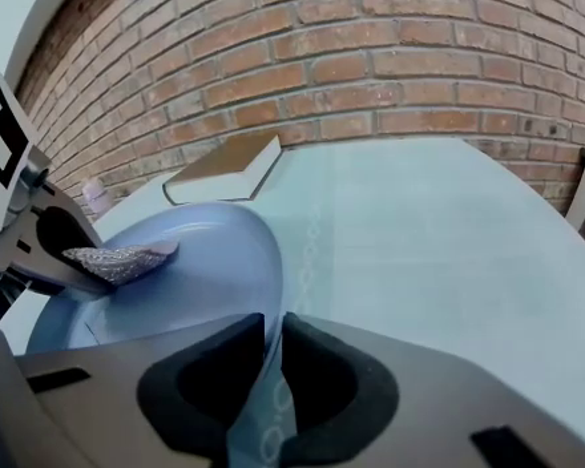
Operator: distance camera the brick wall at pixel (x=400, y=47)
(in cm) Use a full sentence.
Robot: The camera sees the brick wall at pixel (x=400, y=47) at a depth of 27.2 cm.
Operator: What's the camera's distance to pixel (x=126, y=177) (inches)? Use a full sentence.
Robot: Pixel (x=126, y=177) sits 22.3 in from the camera.
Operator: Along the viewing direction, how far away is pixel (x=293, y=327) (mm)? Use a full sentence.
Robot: Pixel (x=293, y=327) appears at a camera distance of 93 mm.
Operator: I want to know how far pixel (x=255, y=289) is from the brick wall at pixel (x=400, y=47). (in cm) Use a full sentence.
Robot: The brick wall at pixel (x=400, y=47) lies at a distance from pixel (x=255, y=289) of about 47.9 cm.
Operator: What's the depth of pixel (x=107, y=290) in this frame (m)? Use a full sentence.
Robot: The depth of pixel (x=107, y=290) is 0.149 m.
